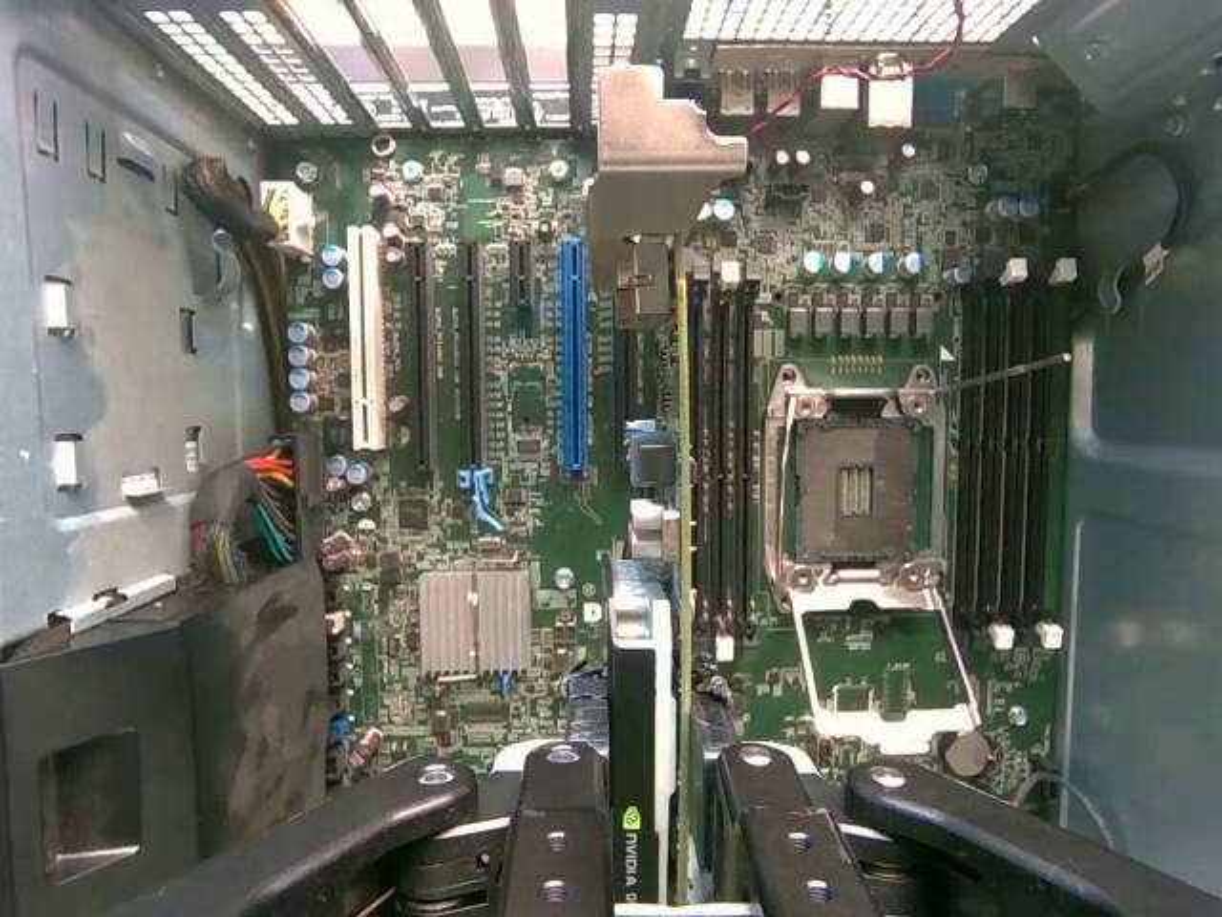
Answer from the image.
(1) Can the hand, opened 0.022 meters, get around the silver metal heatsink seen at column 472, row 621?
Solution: No
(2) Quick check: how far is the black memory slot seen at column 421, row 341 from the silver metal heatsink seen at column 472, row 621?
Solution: 0.115 meters
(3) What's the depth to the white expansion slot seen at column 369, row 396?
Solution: 0.292 meters
